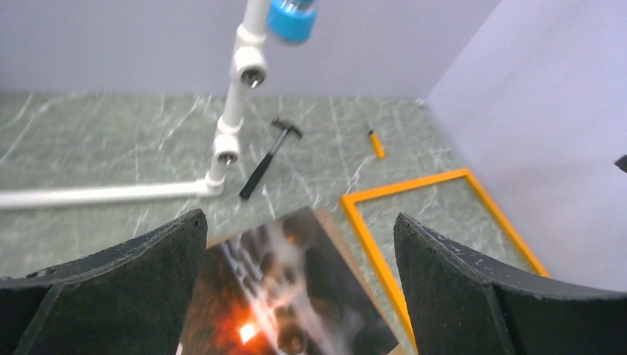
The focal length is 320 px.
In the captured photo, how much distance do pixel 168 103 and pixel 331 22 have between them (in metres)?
0.403

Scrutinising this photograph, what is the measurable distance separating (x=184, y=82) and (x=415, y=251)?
71.1 cm

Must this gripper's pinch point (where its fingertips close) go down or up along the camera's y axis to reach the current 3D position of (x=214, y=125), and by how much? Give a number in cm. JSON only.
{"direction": "up", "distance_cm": 13.6}

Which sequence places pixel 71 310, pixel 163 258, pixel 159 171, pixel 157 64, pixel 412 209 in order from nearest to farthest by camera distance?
1. pixel 71 310
2. pixel 163 258
3. pixel 159 171
4. pixel 157 64
5. pixel 412 209

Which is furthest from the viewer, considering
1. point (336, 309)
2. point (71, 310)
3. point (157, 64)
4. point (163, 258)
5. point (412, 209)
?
point (412, 209)

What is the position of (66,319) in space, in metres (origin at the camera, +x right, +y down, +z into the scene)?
(-0.051, 0.029, 0.065)

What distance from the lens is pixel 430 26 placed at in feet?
2.688

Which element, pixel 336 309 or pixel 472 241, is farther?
pixel 472 241

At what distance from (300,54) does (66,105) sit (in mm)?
494

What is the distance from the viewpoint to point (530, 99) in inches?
30.98

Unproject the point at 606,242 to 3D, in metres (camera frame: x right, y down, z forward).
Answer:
(0.636, 0.135, 0.683)

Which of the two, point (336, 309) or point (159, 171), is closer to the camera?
point (336, 309)

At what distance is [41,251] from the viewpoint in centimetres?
45.4

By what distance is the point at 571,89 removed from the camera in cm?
71.3

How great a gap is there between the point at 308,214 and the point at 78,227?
386 millimetres

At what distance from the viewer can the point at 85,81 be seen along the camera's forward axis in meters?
0.622

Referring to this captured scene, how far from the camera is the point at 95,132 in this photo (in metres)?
0.592

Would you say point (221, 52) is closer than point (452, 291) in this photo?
No

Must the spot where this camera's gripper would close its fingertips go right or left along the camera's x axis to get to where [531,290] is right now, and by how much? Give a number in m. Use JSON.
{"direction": "right", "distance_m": 0.049}

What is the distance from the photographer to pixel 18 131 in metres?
0.546

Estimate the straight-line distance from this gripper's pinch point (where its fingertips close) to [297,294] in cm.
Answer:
42.7

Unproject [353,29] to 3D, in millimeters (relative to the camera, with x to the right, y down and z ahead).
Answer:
(97, -354, 747)

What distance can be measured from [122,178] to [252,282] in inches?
11.54

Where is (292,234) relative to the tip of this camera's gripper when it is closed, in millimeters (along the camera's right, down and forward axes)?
(-32, 85, 452)

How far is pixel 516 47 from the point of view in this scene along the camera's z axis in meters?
0.805

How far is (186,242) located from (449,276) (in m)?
0.095

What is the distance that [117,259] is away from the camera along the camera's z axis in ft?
0.287
